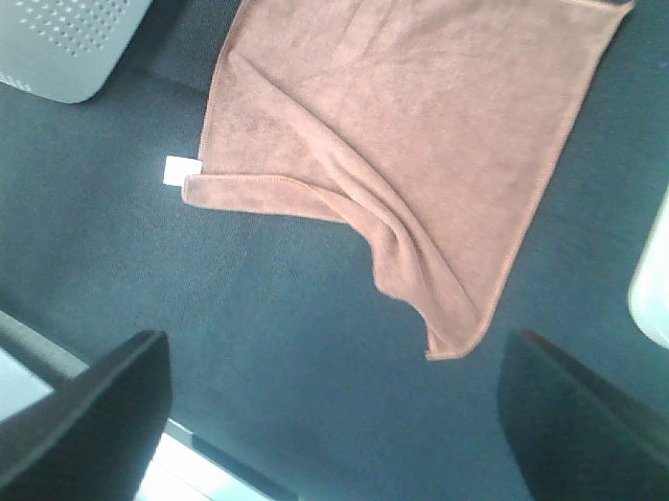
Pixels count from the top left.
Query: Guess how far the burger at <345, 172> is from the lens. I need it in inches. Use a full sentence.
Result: I can't see the burger here.
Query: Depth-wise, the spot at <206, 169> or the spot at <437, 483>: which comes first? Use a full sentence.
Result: Measured from the camera, the closer of the spot at <206, 169> and the spot at <437, 483> is the spot at <437, 483>.
